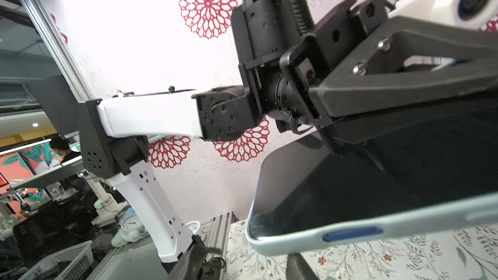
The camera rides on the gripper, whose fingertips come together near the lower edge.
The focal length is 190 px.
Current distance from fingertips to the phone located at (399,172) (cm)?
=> 8.1 cm
